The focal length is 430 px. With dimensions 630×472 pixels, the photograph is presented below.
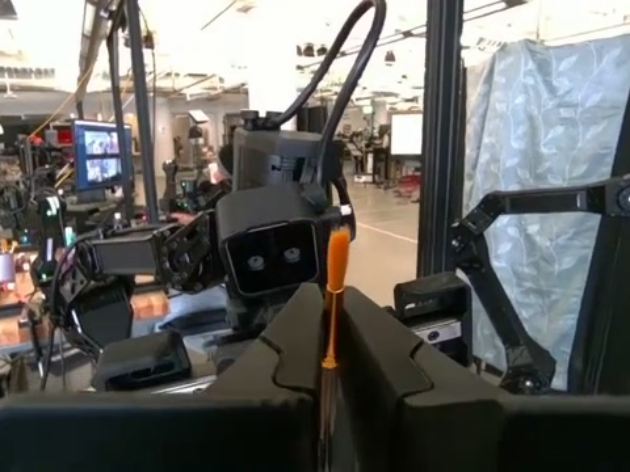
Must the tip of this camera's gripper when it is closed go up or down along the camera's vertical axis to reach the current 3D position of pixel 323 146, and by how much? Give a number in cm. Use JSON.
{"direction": "up", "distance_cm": 7.5}

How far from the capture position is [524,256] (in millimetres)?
2217

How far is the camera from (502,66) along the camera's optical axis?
7.121ft

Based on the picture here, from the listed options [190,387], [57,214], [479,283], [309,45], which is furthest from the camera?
[309,45]

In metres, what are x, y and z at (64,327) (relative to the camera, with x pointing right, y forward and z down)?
(-0.281, 0.458, 0.102)

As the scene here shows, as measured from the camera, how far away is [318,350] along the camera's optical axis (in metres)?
0.072

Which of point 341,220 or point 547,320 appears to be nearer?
point 341,220

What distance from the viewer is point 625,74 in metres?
1.747

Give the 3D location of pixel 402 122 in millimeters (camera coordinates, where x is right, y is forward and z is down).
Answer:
(1078, 5383, -1416)

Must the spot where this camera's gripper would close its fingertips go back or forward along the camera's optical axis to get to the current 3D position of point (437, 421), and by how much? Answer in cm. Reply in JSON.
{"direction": "back", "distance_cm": 6.1}

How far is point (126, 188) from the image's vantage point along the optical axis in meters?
2.401

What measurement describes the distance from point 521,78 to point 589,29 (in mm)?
1600

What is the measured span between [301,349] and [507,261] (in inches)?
96.09

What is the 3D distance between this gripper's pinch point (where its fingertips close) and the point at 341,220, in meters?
0.129

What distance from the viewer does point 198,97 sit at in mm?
5685

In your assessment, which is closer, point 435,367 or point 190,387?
point 435,367

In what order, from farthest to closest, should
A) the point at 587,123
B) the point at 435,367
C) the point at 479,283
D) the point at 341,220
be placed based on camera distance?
the point at 587,123
the point at 479,283
the point at 341,220
the point at 435,367

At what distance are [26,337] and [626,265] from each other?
2.289 metres

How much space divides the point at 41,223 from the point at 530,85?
2152 mm

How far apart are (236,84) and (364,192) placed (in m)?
2.348

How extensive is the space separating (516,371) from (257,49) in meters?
5.462

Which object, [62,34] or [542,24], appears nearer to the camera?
[542,24]

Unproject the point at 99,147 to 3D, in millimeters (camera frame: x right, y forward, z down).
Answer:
(-1273, 2426, -522)

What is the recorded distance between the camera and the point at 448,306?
0.231 meters

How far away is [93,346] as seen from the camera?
46.4 centimetres

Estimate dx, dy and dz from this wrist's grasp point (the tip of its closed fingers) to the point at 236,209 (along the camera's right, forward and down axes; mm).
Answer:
(-43, 103, -33)

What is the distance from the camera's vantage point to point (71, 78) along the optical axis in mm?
5121
